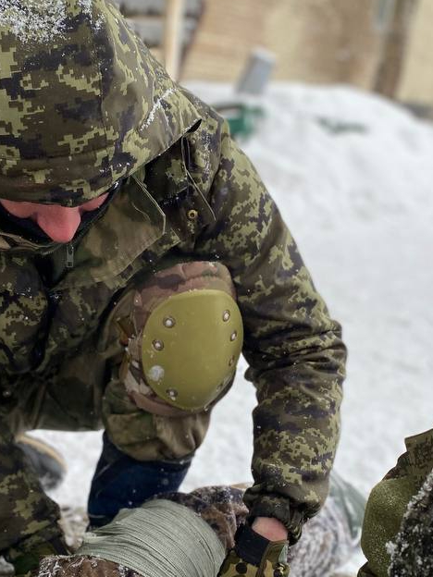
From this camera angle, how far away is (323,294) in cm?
460

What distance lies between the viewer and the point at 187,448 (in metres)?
2.02

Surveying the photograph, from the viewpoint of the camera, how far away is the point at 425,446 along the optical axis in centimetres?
136

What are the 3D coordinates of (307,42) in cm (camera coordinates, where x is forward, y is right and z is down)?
(1353, 132, -353)

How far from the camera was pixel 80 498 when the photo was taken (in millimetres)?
2437

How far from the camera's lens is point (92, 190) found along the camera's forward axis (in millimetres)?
1466

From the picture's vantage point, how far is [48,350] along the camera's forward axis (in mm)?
1938

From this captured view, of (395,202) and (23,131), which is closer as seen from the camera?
(23,131)

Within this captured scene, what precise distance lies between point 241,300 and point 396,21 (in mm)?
12703

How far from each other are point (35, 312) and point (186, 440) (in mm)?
454

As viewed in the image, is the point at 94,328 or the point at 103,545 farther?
the point at 94,328

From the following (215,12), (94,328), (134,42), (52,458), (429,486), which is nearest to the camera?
(429,486)

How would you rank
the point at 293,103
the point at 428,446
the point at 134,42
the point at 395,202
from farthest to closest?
the point at 293,103 → the point at 395,202 → the point at 134,42 → the point at 428,446

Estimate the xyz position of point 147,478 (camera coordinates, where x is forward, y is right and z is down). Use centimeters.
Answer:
(203, -16, 43)

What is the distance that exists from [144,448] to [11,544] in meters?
0.37

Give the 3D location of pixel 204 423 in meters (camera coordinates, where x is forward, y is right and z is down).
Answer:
(2.06, -0.03, 0.31)

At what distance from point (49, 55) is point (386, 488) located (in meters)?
0.84

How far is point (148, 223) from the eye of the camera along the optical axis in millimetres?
1785

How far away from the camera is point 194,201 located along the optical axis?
180 centimetres

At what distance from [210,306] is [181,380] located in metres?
0.17

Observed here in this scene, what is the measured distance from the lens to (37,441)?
2496mm

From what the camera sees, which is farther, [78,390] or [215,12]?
[215,12]

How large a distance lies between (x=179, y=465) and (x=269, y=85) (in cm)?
865
